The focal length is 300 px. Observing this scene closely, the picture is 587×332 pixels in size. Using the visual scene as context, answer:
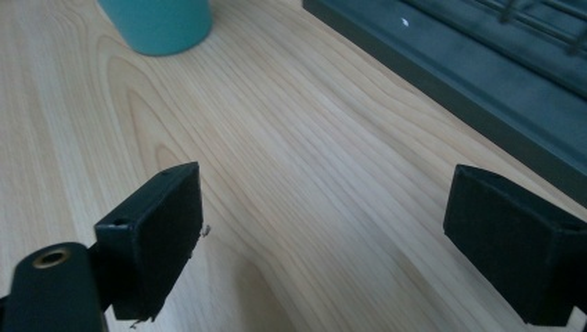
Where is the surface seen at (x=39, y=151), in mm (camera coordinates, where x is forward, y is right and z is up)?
(154, -131, 7)

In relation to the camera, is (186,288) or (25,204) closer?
(186,288)

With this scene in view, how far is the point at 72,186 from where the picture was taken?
142 mm

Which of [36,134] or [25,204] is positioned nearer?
[25,204]

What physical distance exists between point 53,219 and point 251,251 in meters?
0.091

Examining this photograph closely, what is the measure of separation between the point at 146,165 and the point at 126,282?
96 mm

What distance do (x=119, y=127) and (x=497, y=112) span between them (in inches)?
7.45

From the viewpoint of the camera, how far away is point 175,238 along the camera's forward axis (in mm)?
74

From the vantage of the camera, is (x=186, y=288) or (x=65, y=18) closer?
(x=186, y=288)

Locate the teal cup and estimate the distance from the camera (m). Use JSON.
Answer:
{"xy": [155, 24], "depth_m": 0.174}

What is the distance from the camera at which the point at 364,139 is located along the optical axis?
0.150m

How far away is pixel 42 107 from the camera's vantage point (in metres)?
0.173

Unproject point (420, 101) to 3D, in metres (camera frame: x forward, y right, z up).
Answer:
(0.162, 0.069, 0.035)

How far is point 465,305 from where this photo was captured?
10.7cm

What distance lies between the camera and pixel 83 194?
139 millimetres

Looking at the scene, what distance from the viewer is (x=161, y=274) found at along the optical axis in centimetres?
6.8

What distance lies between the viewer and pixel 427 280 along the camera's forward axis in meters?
0.112

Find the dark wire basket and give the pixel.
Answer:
(539, 25)

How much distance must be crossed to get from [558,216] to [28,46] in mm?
293
